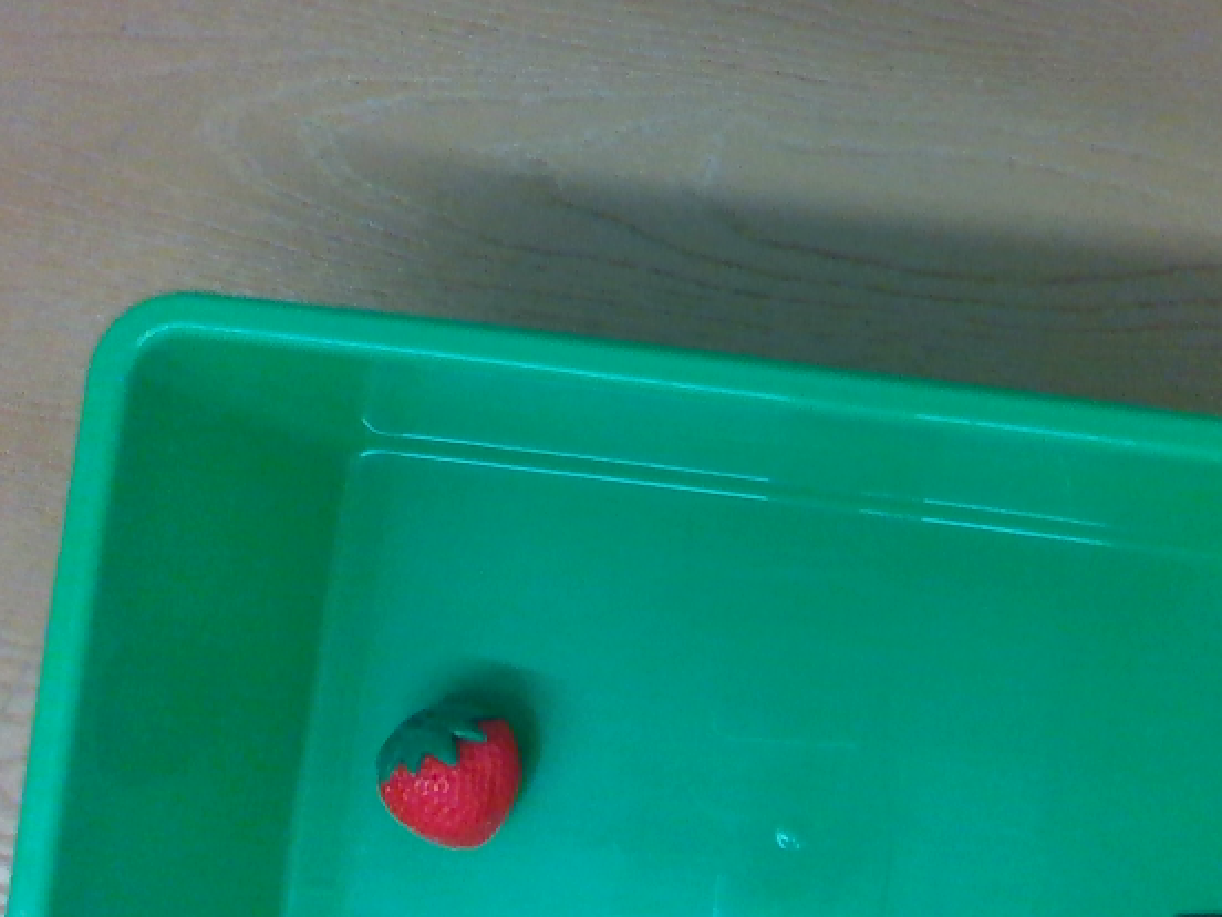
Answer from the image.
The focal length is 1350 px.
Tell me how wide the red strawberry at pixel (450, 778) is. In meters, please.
Approx. 0.046 m.
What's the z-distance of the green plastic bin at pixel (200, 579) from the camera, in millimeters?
Approx. 402 mm.
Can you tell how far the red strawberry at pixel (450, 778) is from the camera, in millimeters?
Approx. 432 mm.
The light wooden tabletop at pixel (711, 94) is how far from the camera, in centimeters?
Approx. 48.3 cm.
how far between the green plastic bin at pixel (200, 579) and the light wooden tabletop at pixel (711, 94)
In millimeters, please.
Approx. 238 mm.
